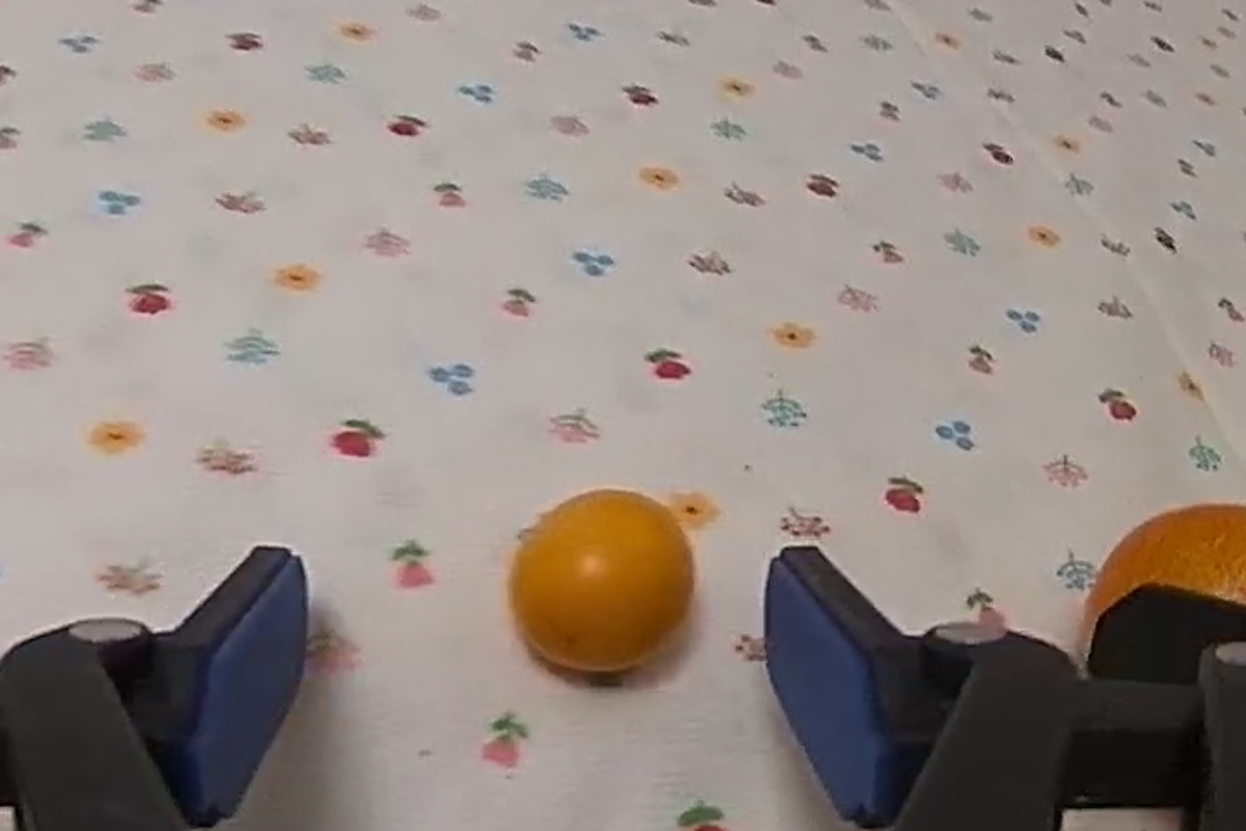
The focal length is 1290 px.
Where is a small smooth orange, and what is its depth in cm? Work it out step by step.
Pixel: (599, 577)
Endpoints: (509, 581), (693, 581)
Apparent size = 693 - 509 = 184 px
Actual size ≈ 2.5 cm
Depth = focal length × actual size / apparent size = 1290 × 2.5 / 184 = 17.5 cm
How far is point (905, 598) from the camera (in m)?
0.190
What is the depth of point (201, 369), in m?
0.202
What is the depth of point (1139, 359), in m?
0.245
